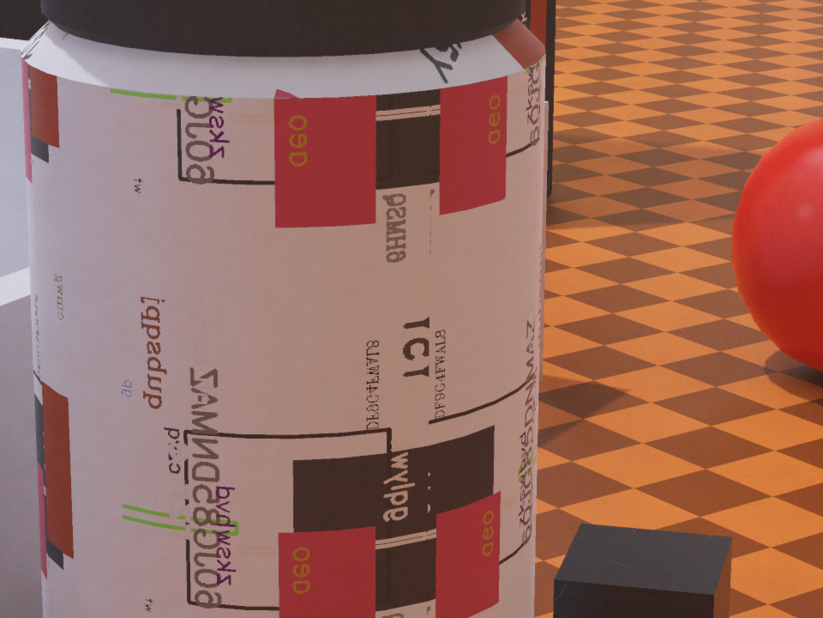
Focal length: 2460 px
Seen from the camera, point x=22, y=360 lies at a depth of 0.458 metres.
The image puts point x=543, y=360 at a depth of 0.670 metres.
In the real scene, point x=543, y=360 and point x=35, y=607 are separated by 0.229 metres, point to point.
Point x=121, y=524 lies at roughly 0.392 metres from the camera.
